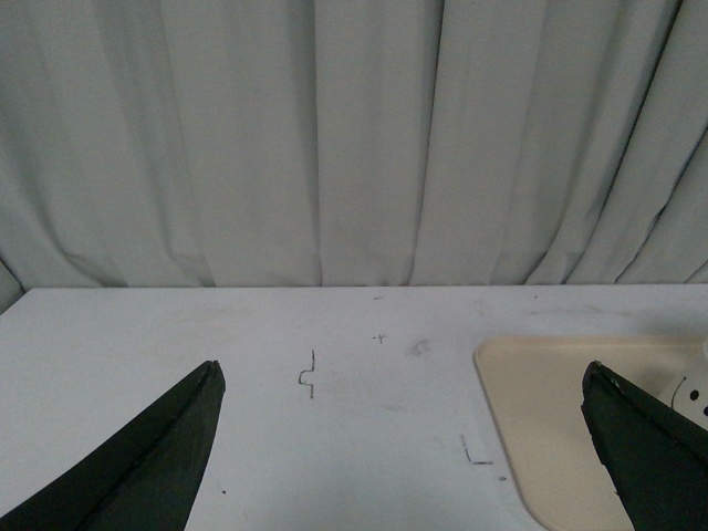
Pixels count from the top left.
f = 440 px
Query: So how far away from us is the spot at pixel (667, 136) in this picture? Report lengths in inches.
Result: 18.4 inches
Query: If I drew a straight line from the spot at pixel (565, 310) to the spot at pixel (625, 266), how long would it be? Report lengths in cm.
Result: 11.5 centimeters
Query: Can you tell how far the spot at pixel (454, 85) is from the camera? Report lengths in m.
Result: 0.425 meters
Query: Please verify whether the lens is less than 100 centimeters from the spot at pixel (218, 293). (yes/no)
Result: yes
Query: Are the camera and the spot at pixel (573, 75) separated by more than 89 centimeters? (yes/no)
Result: no
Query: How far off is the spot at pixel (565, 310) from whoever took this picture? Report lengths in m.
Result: 0.555 meters
